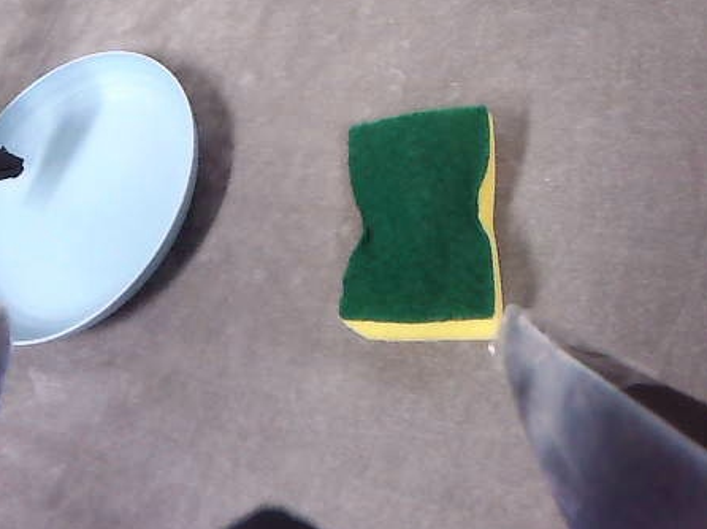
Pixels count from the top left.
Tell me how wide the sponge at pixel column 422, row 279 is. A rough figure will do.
6 centimetres.
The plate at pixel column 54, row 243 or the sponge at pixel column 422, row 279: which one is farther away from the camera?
The plate.
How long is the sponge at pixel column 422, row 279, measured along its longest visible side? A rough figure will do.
10 centimetres.
